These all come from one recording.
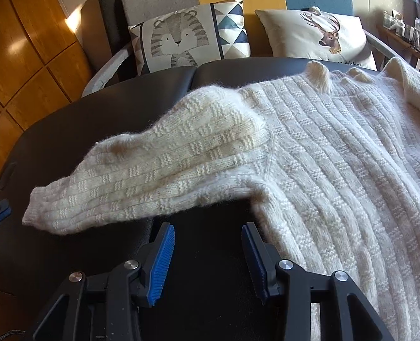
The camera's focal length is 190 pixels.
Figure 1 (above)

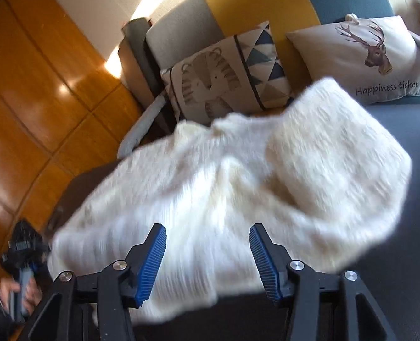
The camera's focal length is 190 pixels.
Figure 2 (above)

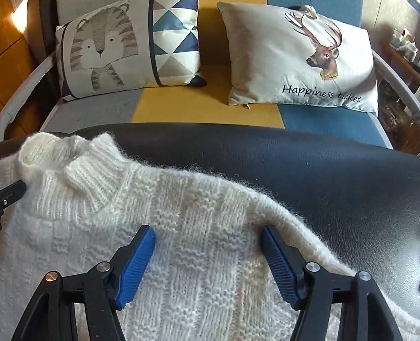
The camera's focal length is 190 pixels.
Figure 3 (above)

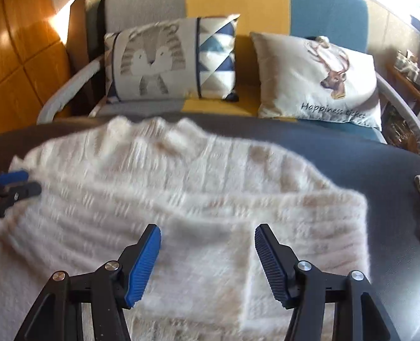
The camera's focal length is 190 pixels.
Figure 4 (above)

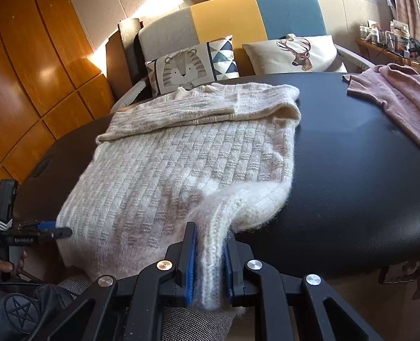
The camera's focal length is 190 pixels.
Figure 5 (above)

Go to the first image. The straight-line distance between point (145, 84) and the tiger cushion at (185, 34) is 0.429 m.
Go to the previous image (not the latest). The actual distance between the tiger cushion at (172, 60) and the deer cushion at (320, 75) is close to 0.476 m.
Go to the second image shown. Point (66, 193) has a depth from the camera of 0.765 m.
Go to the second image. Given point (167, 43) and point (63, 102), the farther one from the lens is point (63, 102).
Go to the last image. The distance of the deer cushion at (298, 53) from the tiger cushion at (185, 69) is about 0.590 m.
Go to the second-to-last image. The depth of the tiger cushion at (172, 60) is 0.551 m.
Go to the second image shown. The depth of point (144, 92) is 1.281 m.
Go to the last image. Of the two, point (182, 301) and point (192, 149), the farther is point (192, 149).
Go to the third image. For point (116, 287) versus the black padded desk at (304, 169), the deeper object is the black padded desk at (304, 169).
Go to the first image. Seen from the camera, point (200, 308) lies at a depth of 0.135 m.
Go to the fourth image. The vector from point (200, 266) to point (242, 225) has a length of 0.046 m.
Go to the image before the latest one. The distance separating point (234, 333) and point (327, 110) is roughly 0.640 m.
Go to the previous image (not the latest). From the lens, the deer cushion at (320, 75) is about 0.476 m away.
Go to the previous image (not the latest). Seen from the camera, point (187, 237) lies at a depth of 0.141 m.
